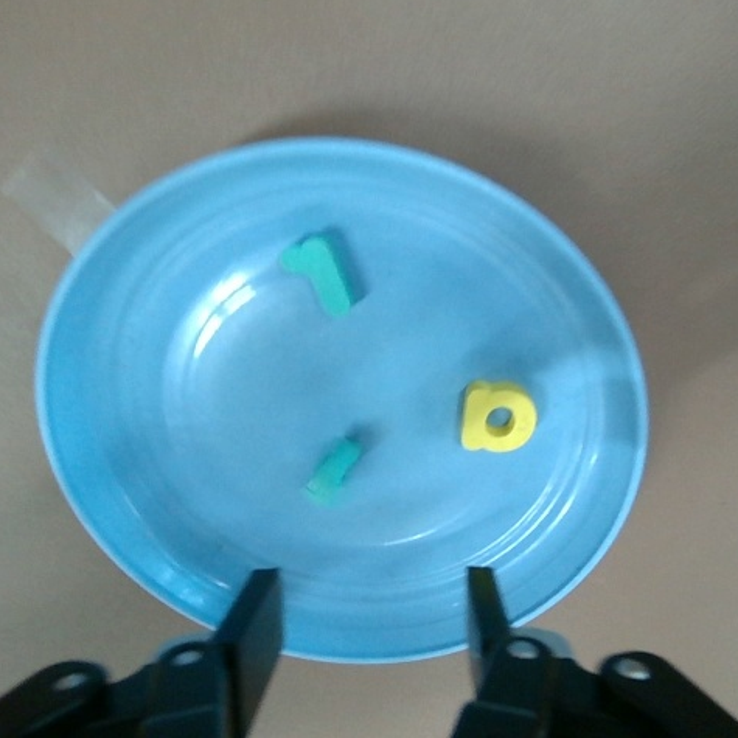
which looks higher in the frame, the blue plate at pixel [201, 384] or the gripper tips The blue plate at pixel [201, 384]
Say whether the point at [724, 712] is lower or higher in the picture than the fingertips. Lower
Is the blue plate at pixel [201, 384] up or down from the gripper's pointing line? up
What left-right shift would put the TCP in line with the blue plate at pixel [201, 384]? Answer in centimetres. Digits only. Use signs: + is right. -6.4
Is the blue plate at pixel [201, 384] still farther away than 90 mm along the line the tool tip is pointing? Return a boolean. False
